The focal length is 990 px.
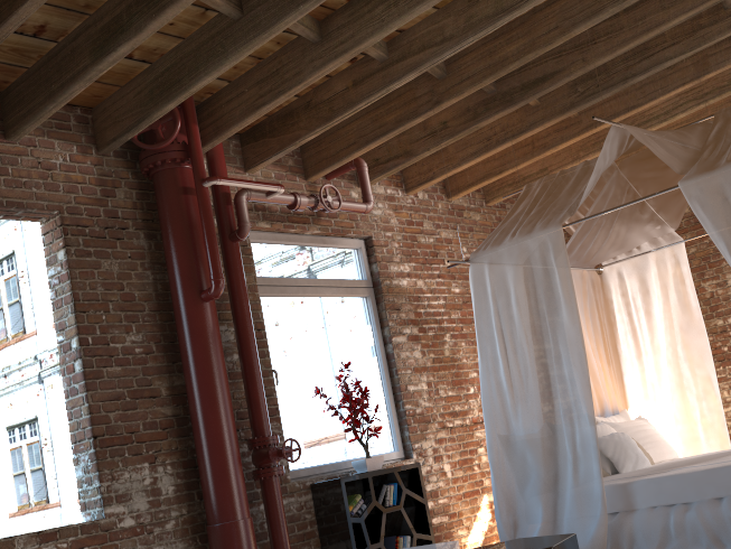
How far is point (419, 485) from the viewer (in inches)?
283

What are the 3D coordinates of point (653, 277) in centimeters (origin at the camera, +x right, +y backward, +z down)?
(226, -762, 2)

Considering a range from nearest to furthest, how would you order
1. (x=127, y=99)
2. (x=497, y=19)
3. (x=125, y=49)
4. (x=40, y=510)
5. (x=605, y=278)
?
(x=125, y=49) → (x=497, y=19) → (x=127, y=99) → (x=605, y=278) → (x=40, y=510)

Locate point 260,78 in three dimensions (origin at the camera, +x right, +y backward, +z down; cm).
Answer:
(-64, -621, -119)

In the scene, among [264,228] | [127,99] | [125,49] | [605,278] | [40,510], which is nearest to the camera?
[125,49]

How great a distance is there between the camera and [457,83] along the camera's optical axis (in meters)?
6.65

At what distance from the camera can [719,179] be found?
5421 millimetres

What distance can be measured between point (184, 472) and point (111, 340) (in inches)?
36.1

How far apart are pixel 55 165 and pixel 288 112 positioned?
160 centimetres

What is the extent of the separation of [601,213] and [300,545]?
2.95 metres

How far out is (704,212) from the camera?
5474 millimetres

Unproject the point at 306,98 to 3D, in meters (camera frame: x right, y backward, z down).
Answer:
(-0.40, -6.77, -1.18)

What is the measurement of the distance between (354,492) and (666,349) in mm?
2645

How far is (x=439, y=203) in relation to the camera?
28.8 feet

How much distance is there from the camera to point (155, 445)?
602 centimetres

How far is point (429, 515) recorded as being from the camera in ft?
23.5

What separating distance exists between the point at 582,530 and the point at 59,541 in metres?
2.97

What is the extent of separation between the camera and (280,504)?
6256 millimetres

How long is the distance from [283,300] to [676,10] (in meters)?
3.33

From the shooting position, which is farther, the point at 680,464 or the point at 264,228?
the point at 264,228

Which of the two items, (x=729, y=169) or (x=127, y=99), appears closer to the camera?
(x=729, y=169)

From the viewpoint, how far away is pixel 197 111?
6.62m

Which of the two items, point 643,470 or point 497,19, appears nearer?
point 497,19
